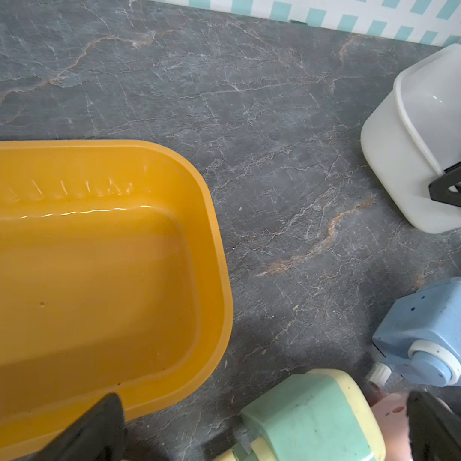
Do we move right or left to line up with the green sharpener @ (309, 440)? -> Right.
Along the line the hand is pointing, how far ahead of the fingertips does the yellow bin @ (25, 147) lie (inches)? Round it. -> 5 in.
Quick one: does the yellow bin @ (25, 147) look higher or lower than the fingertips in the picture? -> Higher.
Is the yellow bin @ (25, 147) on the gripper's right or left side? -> Left.
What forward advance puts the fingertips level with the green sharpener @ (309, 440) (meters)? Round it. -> 0.03 m.
